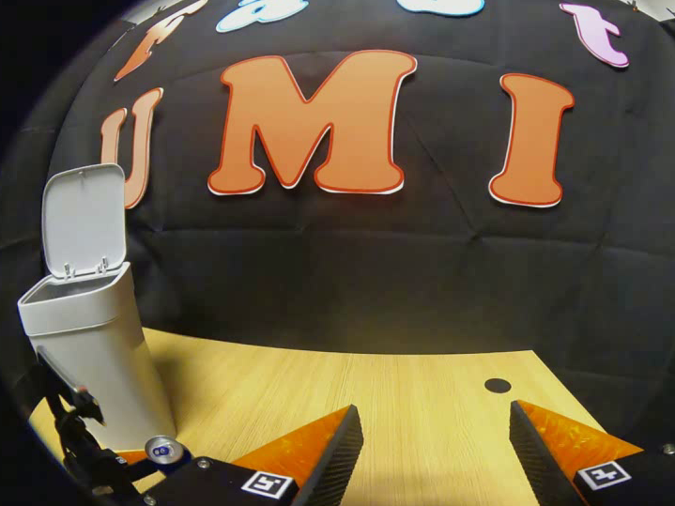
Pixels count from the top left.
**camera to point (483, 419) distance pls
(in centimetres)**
37 centimetres.

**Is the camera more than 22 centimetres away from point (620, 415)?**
Yes.

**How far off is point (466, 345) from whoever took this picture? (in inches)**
23 inches.

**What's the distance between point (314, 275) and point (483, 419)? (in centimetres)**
41 centimetres.

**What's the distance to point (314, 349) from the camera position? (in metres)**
0.63 metres.

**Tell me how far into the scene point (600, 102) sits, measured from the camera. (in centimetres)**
39 centimetres.

